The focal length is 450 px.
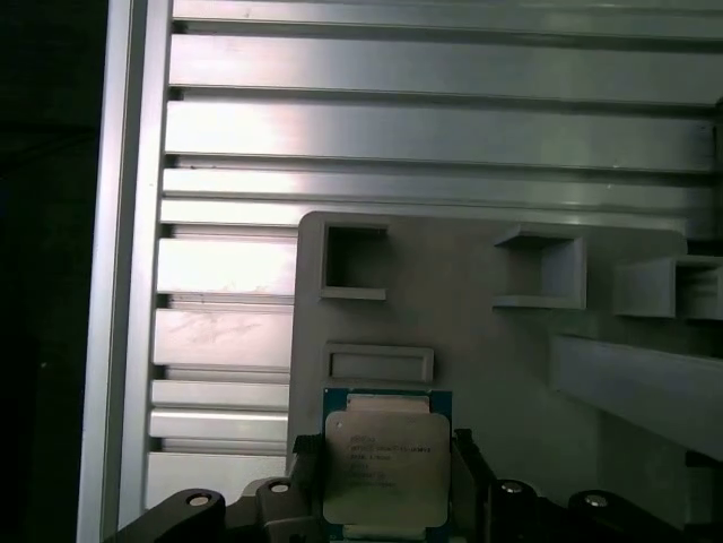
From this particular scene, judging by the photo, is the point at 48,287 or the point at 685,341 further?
the point at 48,287

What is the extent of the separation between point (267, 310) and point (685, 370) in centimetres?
19.2

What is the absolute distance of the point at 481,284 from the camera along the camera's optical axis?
0.247 m

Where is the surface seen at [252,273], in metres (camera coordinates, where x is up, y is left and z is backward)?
(0.002, 0.060, -0.254)

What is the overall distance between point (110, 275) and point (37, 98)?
117.3 cm

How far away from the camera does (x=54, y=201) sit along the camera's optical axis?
1.094 m

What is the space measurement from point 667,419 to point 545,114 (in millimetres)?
178

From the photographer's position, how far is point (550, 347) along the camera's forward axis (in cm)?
24.5

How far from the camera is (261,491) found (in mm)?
109

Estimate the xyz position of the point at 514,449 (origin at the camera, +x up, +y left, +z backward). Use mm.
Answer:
(-94, -84, -242)

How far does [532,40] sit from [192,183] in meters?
0.216

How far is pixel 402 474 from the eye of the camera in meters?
0.149

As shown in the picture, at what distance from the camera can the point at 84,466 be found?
0.246 metres

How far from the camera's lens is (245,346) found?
252mm

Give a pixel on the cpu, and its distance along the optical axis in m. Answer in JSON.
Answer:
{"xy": [388, 467], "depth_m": 0.149}

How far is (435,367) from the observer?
244mm

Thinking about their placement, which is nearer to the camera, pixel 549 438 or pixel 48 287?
pixel 549 438
